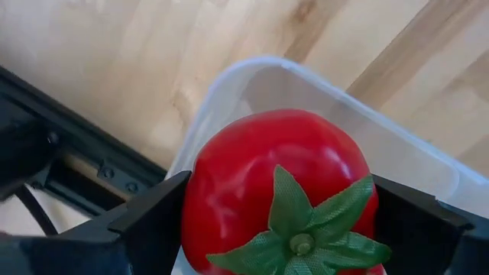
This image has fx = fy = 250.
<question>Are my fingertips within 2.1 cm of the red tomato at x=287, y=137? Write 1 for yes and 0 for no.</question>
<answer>0</answer>
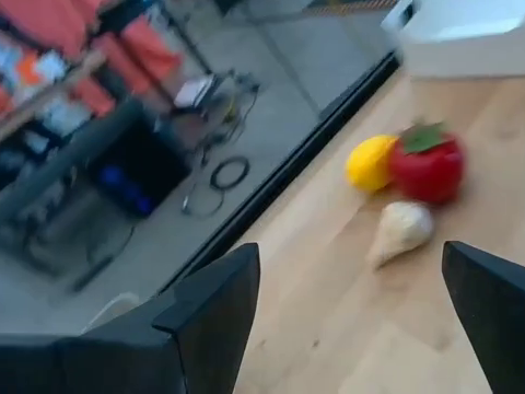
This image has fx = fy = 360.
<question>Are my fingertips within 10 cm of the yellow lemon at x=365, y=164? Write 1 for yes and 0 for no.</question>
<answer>0</answer>
